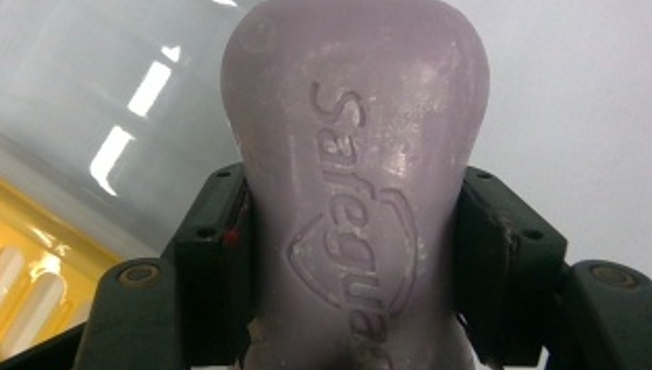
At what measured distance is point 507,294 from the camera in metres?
0.070

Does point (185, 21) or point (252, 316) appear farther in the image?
point (185, 21)

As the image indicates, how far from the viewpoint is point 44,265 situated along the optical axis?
0.507 ft

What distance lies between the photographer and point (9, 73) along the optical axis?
160 millimetres

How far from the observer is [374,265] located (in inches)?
2.72

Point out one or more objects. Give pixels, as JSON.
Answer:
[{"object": "clear plastic lid", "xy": [92, 80]}]

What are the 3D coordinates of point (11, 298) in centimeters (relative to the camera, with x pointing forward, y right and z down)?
(15.6, -11.3, 4.1)

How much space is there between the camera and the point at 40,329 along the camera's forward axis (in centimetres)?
15.7

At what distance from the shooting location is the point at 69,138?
0.162 m

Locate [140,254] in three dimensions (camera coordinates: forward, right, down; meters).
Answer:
(0.157, -0.066, 0.025)

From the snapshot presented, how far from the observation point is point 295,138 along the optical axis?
66 mm

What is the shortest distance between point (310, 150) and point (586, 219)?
0.141 metres

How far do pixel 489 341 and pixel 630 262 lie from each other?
127 millimetres

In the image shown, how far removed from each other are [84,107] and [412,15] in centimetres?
13.8

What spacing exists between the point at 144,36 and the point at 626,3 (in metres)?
0.173

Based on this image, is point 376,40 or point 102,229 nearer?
point 376,40

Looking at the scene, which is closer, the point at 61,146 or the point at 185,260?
the point at 185,260

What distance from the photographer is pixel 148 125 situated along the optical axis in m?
0.162
